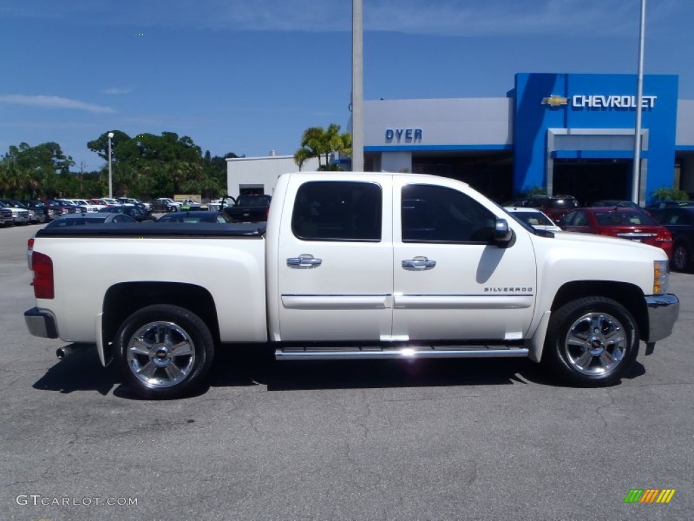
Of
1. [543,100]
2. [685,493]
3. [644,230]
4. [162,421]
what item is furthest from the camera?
[543,100]

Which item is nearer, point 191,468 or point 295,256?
point 191,468

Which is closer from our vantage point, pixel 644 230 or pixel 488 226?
pixel 488 226

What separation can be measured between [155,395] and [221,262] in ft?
4.44

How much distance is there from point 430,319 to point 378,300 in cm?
51

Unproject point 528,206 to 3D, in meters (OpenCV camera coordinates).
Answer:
(6.70, -1.98, 25.55)

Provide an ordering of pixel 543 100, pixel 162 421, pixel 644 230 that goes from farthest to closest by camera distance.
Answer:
1. pixel 543 100
2. pixel 644 230
3. pixel 162 421

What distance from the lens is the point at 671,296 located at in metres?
6.72

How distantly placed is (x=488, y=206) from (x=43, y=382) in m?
4.67

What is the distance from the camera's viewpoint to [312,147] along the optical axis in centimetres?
3728

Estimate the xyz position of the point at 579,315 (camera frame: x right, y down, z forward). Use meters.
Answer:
(2.17, 0.51, 6.47)

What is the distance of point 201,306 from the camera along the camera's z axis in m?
6.51

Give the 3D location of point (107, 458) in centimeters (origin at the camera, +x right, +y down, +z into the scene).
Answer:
(-173, 143, 500)

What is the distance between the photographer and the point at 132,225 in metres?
6.70

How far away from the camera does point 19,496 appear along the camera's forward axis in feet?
14.4

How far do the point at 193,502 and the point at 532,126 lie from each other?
3566 cm

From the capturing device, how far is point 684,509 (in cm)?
423

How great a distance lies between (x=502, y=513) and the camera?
4168 millimetres

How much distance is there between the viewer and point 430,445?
17.1 feet

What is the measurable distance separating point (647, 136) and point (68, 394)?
36.4 meters

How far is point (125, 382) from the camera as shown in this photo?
664 centimetres

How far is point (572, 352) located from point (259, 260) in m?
3.08

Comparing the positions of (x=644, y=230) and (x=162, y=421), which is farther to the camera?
(x=644, y=230)
